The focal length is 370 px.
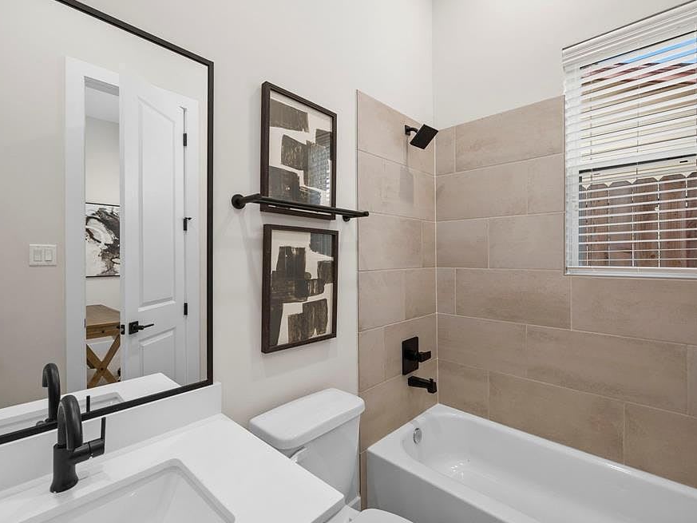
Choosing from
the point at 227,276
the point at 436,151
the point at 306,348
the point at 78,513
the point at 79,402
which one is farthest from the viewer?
the point at 436,151

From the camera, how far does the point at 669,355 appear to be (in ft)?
4.92

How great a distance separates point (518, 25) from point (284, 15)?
123 centimetres

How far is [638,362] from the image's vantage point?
61.6 inches

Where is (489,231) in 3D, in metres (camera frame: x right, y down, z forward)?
(0.73, -0.15, 1.94)

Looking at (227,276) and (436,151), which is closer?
(227,276)

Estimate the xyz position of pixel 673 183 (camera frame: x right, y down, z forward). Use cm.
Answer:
(130, -31, 152)

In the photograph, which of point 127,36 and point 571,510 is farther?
point 571,510

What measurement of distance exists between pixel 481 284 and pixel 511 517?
1.04 meters

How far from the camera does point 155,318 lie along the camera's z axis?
1.03 meters

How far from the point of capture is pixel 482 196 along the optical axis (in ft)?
6.43

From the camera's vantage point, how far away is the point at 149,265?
100cm

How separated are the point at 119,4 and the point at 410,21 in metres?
1.55

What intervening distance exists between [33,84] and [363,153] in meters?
1.20

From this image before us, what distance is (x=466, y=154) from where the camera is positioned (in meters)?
2.02

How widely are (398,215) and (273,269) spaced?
0.83 m

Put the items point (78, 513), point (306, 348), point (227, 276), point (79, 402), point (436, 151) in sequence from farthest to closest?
point (436, 151), point (306, 348), point (227, 276), point (79, 402), point (78, 513)

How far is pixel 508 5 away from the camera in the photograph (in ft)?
6.16

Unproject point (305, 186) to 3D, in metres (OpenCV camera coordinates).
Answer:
(-0.17, -0.29, 1.41)

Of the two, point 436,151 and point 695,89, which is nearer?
point 695,89

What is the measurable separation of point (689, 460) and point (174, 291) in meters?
1.99

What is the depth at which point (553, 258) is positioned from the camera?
1749mm

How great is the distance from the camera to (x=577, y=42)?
1.69 meters
